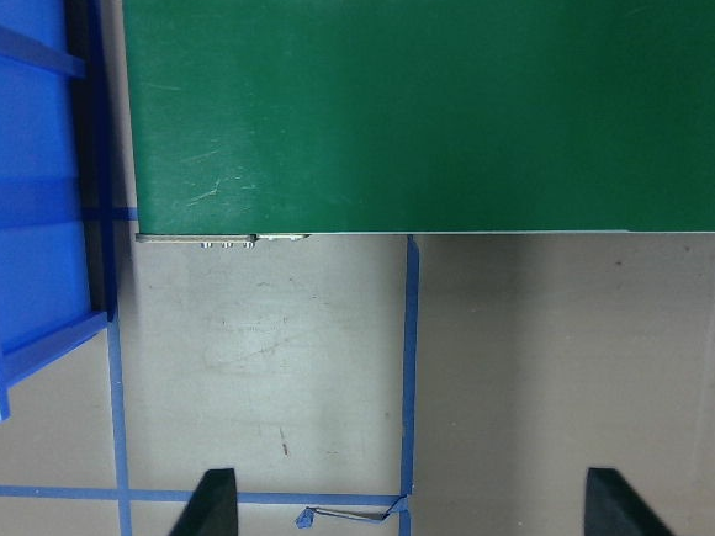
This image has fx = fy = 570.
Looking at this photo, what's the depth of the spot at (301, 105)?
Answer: 36.4 centimeters
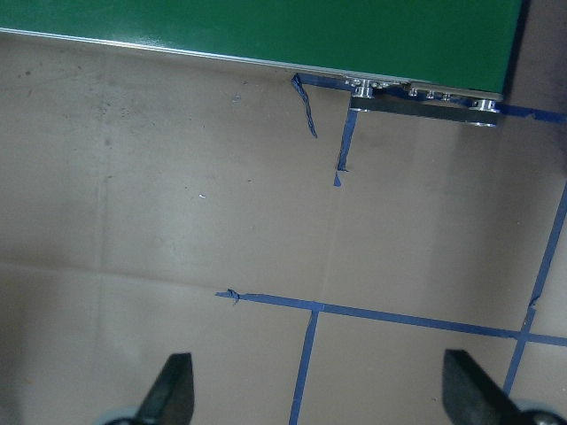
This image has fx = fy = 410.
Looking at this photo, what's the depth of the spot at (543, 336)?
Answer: 46.4 centimeters
